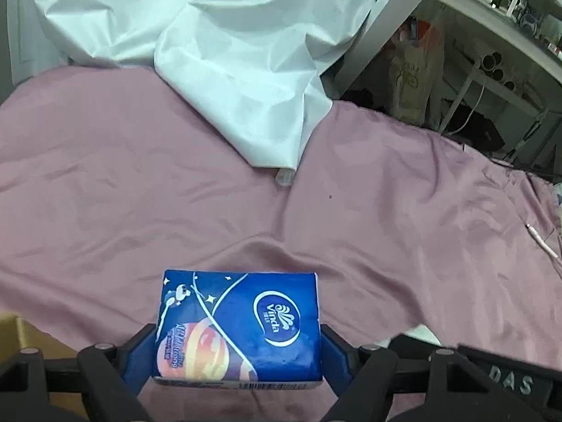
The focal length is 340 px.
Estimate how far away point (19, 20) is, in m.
0.435
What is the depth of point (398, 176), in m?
0.338
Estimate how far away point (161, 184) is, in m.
0.297
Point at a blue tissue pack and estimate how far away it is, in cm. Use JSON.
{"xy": [248, 331], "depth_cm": 13.2}
